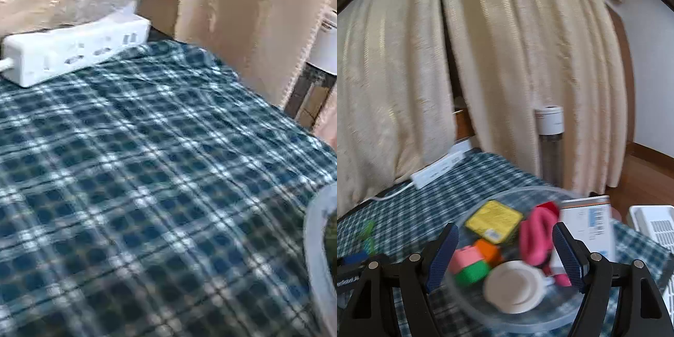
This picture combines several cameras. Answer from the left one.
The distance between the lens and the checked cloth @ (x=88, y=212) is twenty-three centimetres.
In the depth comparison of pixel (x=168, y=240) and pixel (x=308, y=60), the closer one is pixel (x=168, y=240).
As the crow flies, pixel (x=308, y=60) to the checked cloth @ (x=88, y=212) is fifty centimetres.
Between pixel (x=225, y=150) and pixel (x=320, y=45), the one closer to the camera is pixel (x=225, y=150).
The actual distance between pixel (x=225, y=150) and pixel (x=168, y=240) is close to twelve centimetres.
